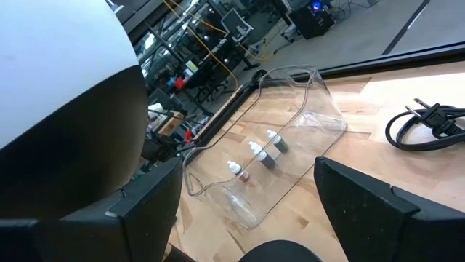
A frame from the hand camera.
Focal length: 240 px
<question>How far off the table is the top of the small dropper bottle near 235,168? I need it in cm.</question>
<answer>3.8cm</answer>
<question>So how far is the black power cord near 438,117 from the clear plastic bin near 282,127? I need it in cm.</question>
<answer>28.1cm</answer>
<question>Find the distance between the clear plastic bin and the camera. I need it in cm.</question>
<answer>49.9cm</answer>
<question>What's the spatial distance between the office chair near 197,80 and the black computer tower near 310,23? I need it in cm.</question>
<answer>210.8cm</answer>
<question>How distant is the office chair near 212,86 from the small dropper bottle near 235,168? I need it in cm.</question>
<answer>413.3cm</answer>
